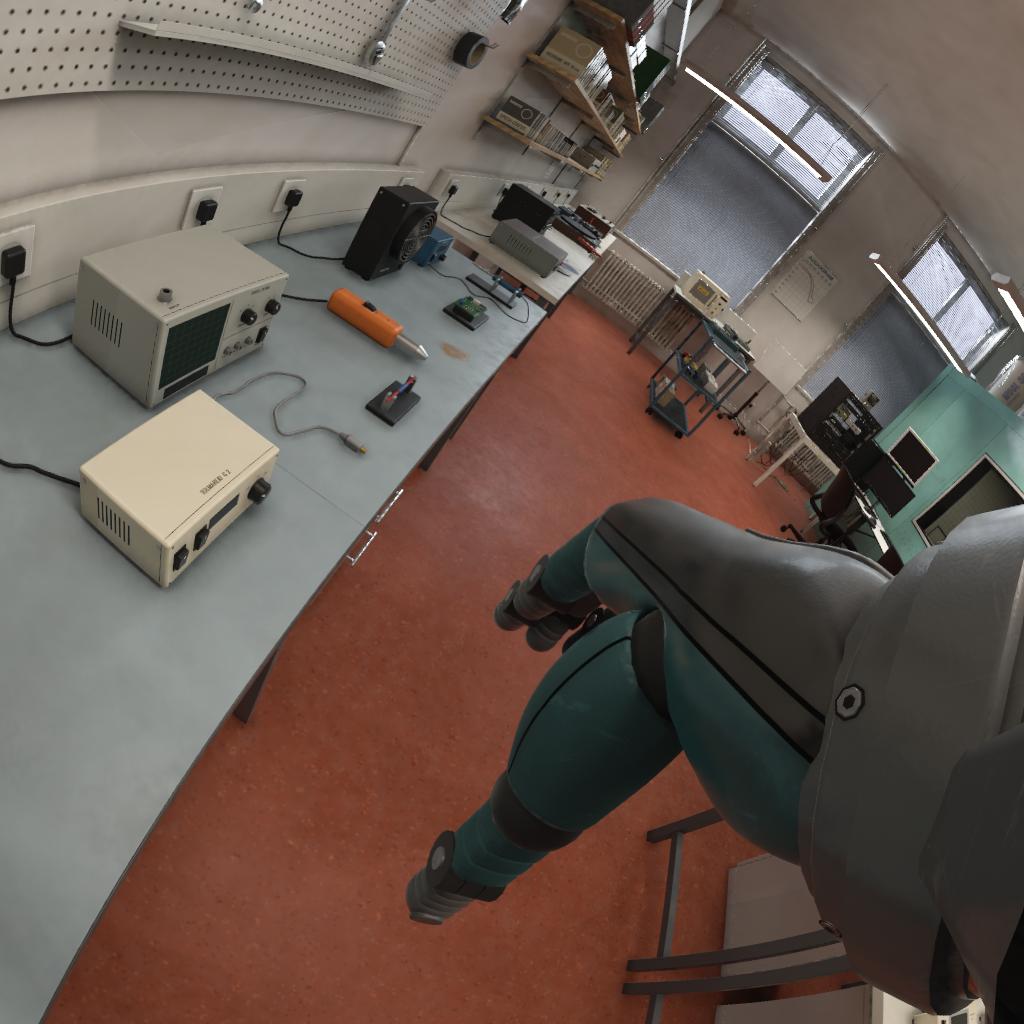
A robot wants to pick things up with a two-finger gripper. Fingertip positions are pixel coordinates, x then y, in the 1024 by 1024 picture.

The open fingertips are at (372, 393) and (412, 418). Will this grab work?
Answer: Yes

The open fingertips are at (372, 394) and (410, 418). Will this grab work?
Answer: Yes

